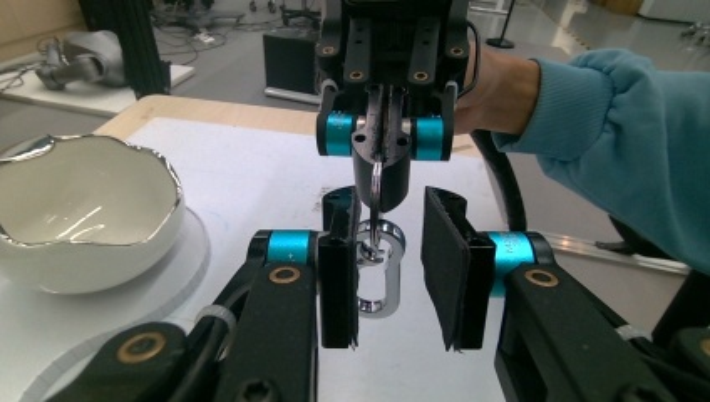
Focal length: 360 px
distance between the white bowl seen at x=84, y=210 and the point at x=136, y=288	8.9 cm
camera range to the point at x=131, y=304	28.8 cm
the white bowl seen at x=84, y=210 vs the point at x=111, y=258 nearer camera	the point at x=111, y=258
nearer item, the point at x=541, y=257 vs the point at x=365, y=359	the point at x=541, y=257
